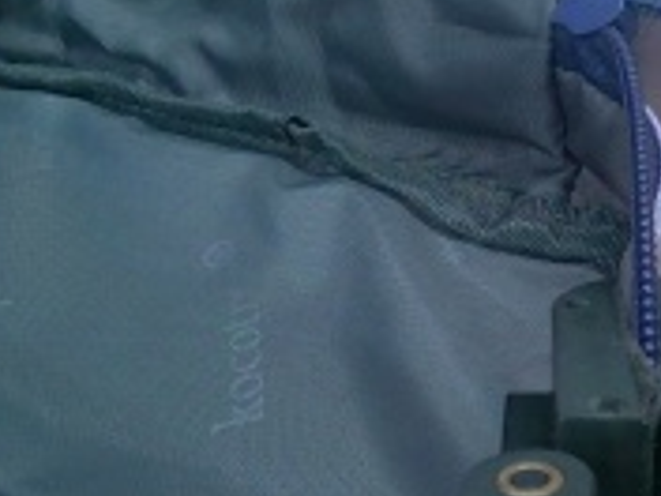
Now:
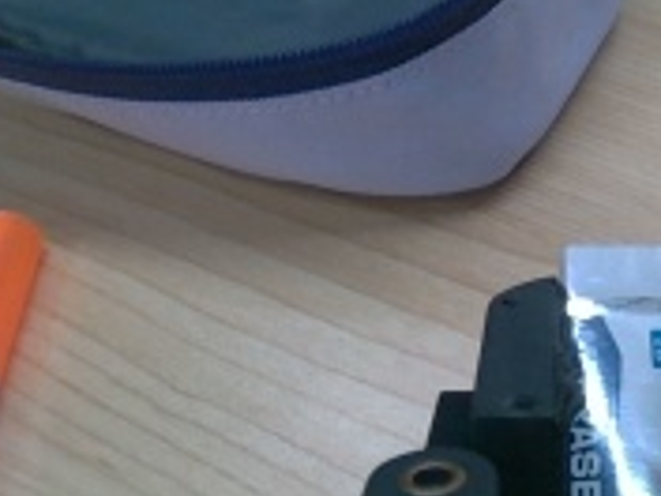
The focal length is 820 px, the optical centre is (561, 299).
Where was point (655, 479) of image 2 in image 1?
out of view
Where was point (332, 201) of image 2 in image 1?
out of view
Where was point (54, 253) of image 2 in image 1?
out of view
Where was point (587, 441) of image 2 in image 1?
out of view
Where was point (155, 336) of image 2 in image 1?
out of view
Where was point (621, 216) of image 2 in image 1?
out of view
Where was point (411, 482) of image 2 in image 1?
on the gripper
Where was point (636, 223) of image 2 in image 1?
out of view
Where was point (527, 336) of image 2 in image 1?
on the gripper
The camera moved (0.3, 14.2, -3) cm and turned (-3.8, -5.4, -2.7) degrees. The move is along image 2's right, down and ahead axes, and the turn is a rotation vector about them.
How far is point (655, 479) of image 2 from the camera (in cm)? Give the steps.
In image 1: out of view, so can't triangulate
Estimated depth ≈ 9.1 cm
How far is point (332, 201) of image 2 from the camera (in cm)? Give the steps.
In image 1: out of view, so can't triangulate
Estimated depth ≈ 18.8 cm
